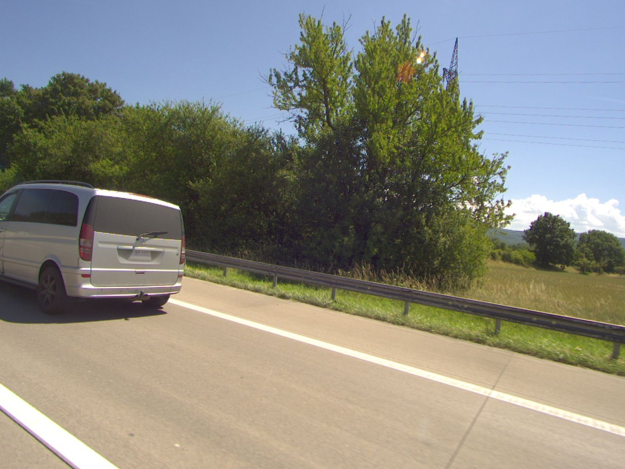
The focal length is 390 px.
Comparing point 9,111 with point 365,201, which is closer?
point 365,201

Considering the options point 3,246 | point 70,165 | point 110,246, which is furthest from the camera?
point 70,165

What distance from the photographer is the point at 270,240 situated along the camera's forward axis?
18.6m

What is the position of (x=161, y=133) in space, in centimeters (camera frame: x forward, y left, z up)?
(2145, 821, 532)

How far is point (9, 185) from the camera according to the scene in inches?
1262

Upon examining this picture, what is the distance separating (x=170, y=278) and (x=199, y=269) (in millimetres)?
510

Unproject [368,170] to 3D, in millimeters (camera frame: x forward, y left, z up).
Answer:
(16771, -2448, 2675)

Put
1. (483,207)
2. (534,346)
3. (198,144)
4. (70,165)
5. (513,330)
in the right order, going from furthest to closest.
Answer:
(70,165) > (198,144) > (483,207) > (513,330) > (534,346)

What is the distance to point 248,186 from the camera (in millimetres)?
17931

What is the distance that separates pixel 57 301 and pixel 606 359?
917 cm

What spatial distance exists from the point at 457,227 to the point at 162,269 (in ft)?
39.6

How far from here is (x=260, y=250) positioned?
17.4 m

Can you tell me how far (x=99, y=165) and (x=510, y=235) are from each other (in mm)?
23398

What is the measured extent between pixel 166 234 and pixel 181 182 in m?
16.6

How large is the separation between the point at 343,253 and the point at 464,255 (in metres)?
4.65

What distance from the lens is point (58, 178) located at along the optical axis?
27.5m

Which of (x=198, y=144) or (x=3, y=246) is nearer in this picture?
(x=3, y=246)

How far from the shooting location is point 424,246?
14616 mm

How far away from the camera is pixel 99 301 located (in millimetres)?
5077

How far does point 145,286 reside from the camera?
4871 millimetres

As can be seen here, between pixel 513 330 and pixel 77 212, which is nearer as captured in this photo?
pixel 77 212

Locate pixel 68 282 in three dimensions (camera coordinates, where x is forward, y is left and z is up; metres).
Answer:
(5.39, 3.35, -0.64)

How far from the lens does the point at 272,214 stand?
20.5 m
